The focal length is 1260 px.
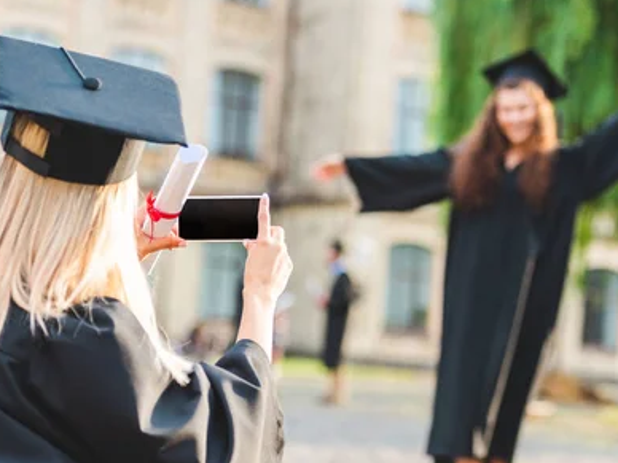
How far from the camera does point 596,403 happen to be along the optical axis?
55.1 feet

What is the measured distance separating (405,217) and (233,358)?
2400cm

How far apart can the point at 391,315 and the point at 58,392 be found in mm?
24012

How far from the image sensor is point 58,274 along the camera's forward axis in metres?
2.08

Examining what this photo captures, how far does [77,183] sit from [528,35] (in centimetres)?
1205

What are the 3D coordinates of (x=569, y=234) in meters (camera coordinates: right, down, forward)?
(1.19, 0.01, 5.72)

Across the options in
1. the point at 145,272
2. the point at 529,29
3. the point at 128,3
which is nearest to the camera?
the point at 145,272

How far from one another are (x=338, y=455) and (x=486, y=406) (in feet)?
11.8

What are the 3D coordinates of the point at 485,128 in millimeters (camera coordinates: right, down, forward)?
(802, -472, 5745)

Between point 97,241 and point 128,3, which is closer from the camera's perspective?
point 97,241

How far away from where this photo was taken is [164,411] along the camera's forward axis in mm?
2090

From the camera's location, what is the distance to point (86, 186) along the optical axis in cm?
215

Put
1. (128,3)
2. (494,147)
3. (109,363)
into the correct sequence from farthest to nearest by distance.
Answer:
(128,3), (494,147), (109,363)

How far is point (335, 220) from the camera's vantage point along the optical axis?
85.3ft

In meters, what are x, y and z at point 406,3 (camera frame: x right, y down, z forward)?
(2.04, -4.74, 26.32)

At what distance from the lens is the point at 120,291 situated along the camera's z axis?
7.03ft

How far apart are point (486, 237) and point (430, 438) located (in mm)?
935

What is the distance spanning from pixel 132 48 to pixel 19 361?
81.9 feet

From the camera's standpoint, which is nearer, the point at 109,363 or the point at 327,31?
the point at 109,363

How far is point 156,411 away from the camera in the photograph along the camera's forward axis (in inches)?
81.8

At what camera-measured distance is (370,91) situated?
85.1 ft

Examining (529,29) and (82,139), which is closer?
(82,139)

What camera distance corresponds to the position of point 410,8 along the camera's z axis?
86.2 ft
